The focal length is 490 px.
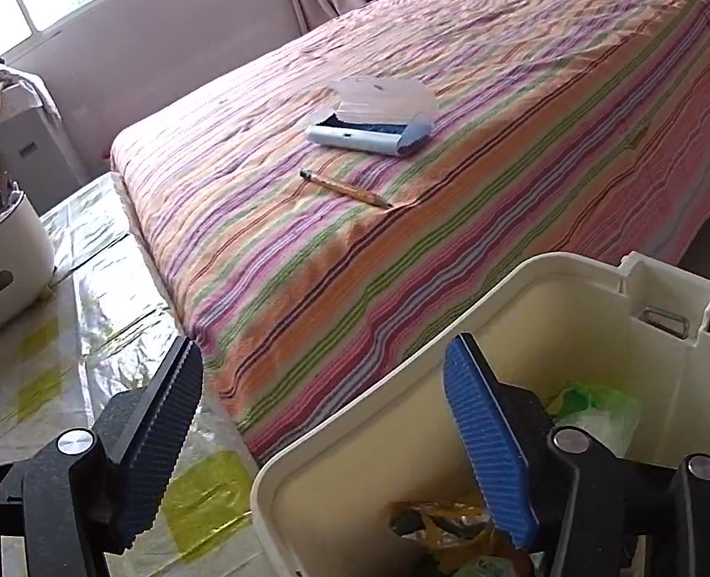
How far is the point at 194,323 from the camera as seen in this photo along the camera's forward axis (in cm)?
38.6

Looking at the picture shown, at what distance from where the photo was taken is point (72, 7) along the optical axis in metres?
2.011

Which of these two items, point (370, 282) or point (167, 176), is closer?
point (370, 282)

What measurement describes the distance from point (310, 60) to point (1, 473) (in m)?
1.115

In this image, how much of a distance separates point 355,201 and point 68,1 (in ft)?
8.807

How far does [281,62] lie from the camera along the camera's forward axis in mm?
1134

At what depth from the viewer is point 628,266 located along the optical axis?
0.226 m

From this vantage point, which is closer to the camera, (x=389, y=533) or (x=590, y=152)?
(x=389, y=533)

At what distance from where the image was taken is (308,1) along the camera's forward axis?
2.512 m

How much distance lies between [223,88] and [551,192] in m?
1.007

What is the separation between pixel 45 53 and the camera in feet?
6.571

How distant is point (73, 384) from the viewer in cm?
35.2

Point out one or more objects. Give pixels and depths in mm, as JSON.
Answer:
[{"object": "cream plastic bin", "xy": [320, 507], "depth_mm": 224}]

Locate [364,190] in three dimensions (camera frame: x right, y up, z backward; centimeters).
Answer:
(0.8, 8.2, -40.0)

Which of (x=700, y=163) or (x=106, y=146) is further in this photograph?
(x=106, y=146)

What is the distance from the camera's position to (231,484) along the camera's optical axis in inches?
8.97

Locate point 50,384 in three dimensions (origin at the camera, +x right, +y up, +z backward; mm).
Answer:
(-267, -94, -365)

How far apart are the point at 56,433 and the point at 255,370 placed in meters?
0.168
